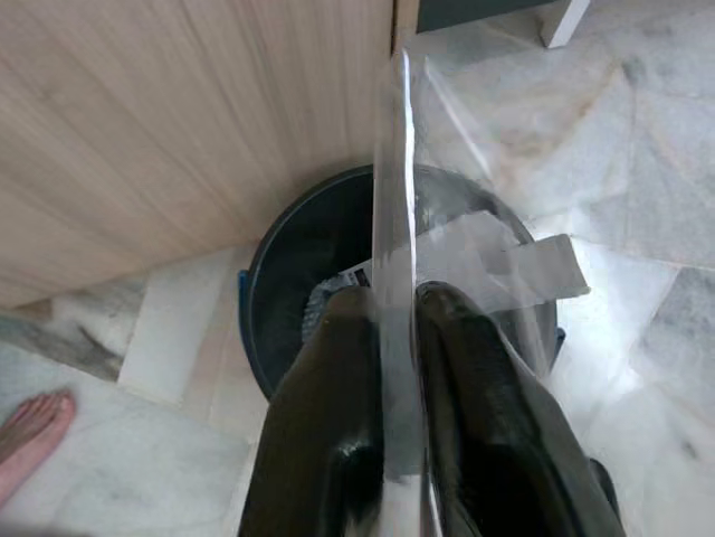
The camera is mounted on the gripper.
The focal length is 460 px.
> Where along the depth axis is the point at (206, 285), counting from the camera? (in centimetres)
Roughly 71.6cm.
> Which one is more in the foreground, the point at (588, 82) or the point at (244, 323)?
The point at (244, 323).
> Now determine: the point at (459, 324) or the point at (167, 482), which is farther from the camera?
The point at (167, 482).
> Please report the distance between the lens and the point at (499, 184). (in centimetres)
Roughly 76.0cm.
